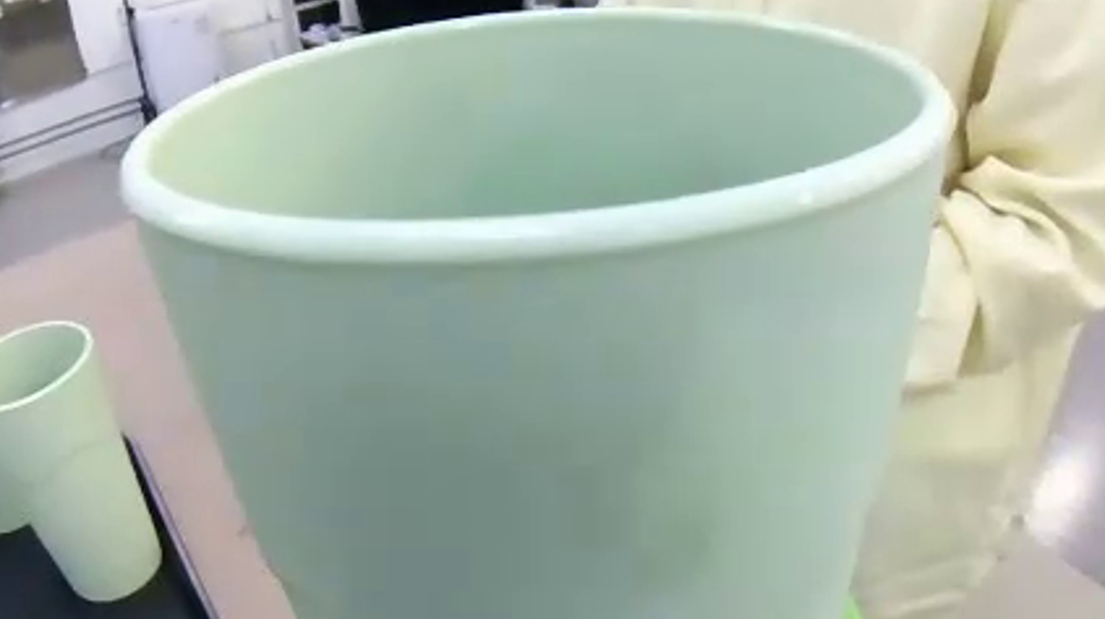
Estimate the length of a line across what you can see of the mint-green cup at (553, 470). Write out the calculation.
True size ≈ 6.2 cm
Edge pixels: (220, 442), (871, 498)
Size in pixels = sqrt((871 - 220)^2 + (498 - 442)^2) = 653 px
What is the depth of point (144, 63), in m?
3.64
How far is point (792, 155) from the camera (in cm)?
10.7
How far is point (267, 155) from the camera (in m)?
0.10
